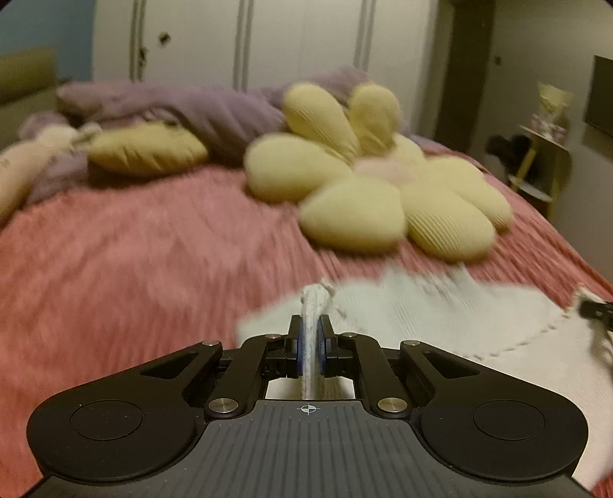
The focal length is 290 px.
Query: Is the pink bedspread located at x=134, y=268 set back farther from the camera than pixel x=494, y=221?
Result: No.
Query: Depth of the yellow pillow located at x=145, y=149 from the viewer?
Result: 49cm.
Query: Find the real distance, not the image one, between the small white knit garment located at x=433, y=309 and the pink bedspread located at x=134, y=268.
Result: 36cm.
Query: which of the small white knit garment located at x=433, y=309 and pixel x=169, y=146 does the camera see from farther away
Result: Pixel x=169, y=146.
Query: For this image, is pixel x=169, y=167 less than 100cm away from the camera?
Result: Yes.
